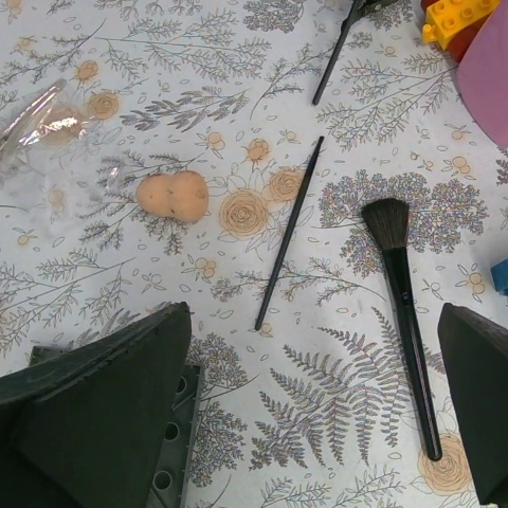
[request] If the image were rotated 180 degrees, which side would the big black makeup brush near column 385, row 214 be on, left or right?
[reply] left
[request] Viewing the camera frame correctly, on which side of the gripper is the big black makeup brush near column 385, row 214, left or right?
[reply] right
